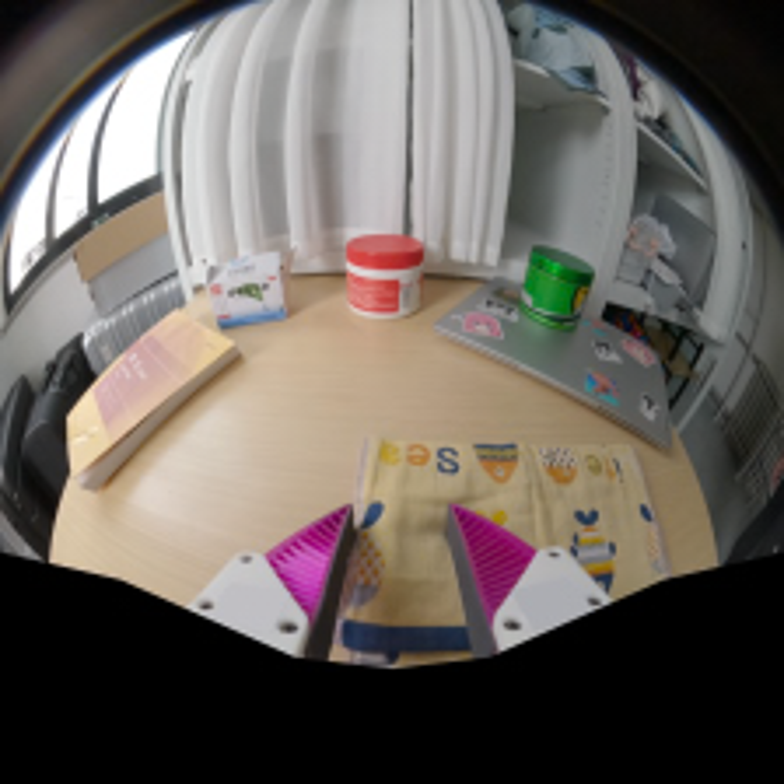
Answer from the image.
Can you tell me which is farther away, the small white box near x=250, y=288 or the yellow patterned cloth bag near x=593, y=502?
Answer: The small white box.
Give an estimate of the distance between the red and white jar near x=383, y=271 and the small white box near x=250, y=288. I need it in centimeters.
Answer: It's about 16.8 centimeters.
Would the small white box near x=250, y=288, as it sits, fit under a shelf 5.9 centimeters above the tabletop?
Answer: No
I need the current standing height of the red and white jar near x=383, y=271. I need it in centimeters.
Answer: Its top is 8.7 centimeters up.
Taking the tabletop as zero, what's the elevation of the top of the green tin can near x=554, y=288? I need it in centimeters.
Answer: Its top is 10.1 centimeters up.
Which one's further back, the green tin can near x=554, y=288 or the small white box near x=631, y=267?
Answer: The small white box, it's more distant.
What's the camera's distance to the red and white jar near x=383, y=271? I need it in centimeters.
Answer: 32.8 centimeters.
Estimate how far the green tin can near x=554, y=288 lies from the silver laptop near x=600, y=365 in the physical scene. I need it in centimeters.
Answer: Around 10.8 centimeters.
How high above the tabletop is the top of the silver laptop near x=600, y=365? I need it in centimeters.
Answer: It reaches 1.9 centimeters.
